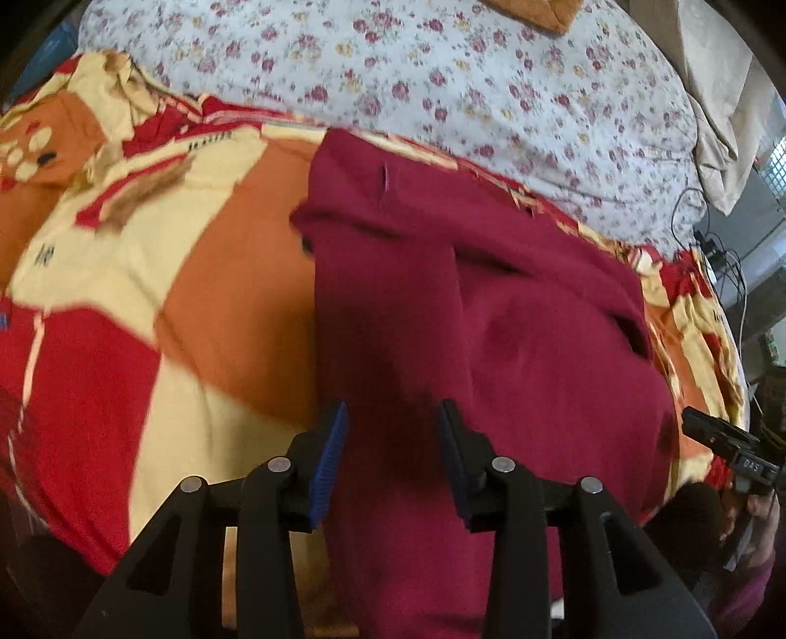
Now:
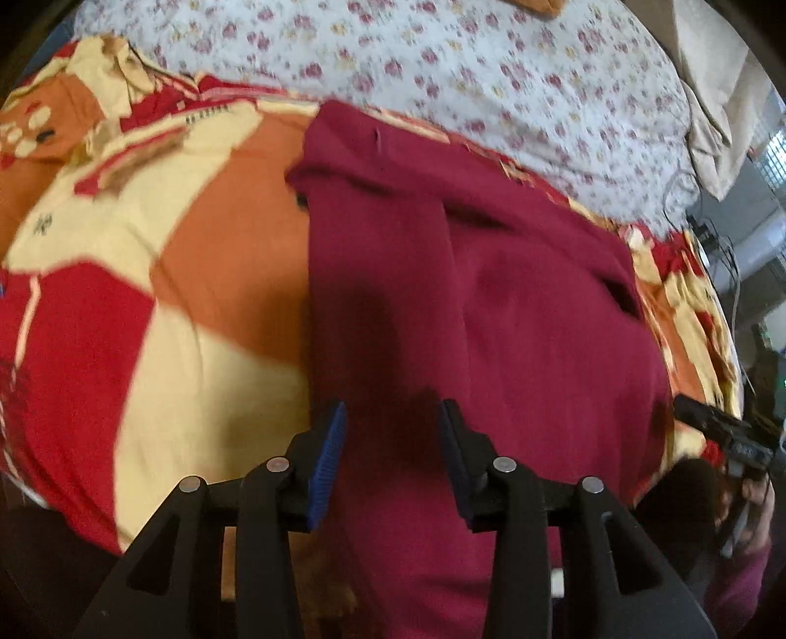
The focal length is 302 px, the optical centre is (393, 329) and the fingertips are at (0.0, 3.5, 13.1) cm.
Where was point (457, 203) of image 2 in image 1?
[467, 246]
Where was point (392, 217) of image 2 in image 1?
[401, 266]
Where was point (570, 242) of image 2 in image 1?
[579, 278]
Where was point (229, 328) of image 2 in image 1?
[236, 384]
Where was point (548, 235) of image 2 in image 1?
[558, 274]
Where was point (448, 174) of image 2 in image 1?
[457, 214]
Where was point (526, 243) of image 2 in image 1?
[536, 285]
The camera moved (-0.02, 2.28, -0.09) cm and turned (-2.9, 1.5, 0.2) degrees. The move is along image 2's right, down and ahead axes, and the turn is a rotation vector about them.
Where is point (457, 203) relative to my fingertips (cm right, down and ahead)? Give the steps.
In image 1: (467, 246)
Lens distortion: too large to triangulate
Depth ≈ 20.7 cm
Right of the camera ≈ 4.8 cm
Down from the camera ≈ -9.3 cm
Offset = (right, down, depth) − fingertips = (4.8, -9.3, 20.7) − (0.0, 3.5, 13.1) = (4.8, -12.8, 7.6) cm
Would closing now pinch that exact spot? no
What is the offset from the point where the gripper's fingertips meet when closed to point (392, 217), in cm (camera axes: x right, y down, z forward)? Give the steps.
In image 1: (401, 266)
Lens distortion: too large to triangulate
Depth ≈ 18.4 cm
Right of the camera ≈ 0.0 cm
Down from the camera ≈ -7.1 cm
Offset = (right, down, depth) − fingertips = (0.0, -7.1, 18.4) − (0.0, 3.5, 13.1) = (0.0, -10.6, 5.3) cm
Would closing now pinch that exact spot? no
